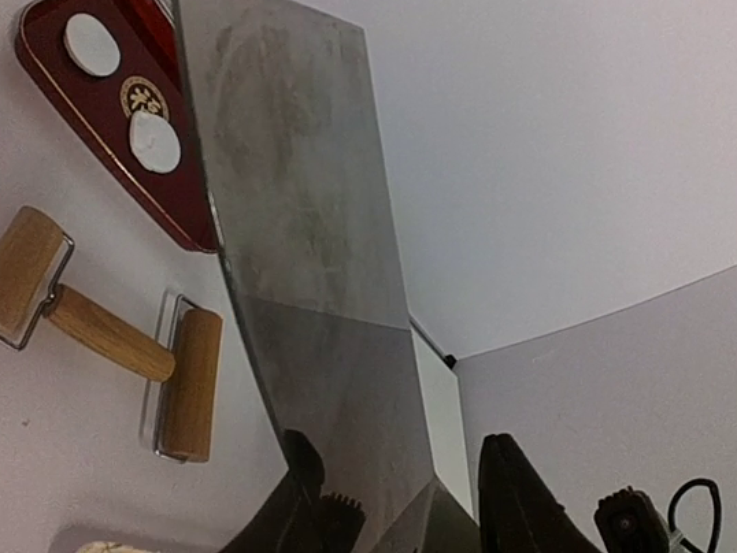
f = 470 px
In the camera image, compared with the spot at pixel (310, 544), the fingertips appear higher.
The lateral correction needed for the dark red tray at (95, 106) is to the left.
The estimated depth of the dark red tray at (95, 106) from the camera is 276 mm.
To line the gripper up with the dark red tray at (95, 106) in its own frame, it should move 235 mm left and 42 mm up.
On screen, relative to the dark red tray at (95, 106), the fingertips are lower.
